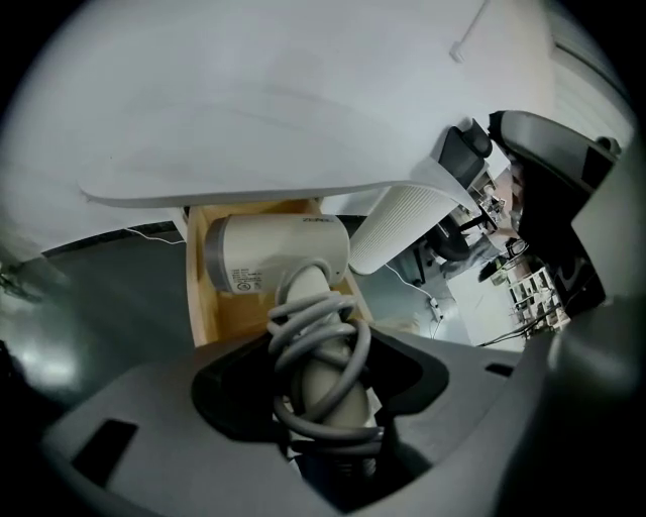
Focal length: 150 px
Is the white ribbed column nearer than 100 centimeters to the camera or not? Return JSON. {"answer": true}
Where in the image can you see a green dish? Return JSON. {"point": null}
